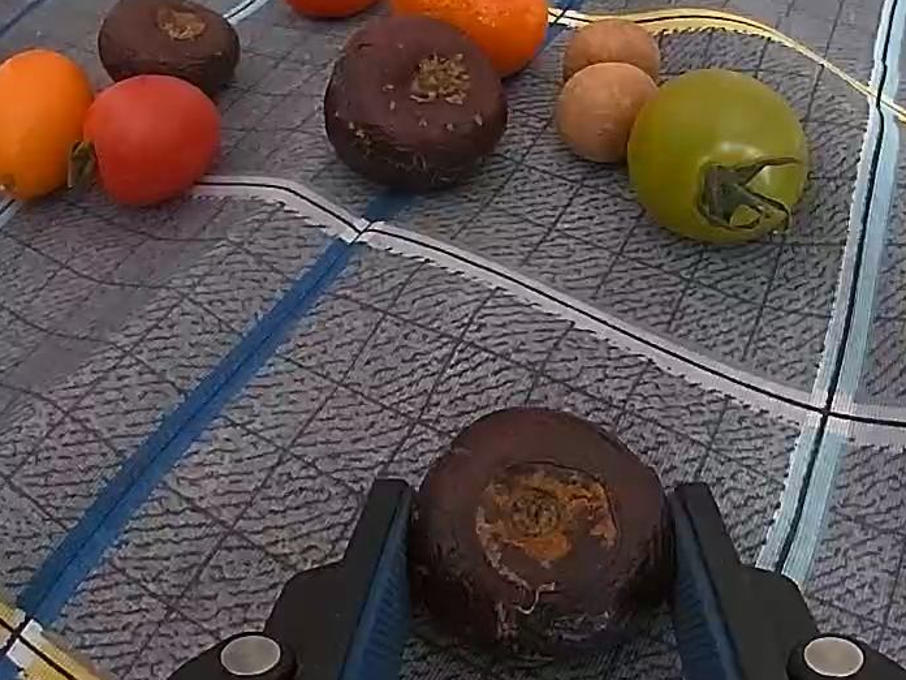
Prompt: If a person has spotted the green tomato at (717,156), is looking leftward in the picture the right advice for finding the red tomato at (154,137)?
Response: yes

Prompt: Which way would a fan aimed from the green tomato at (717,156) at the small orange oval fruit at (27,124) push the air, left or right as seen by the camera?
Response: left

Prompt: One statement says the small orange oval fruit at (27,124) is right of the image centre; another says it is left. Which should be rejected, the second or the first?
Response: the first

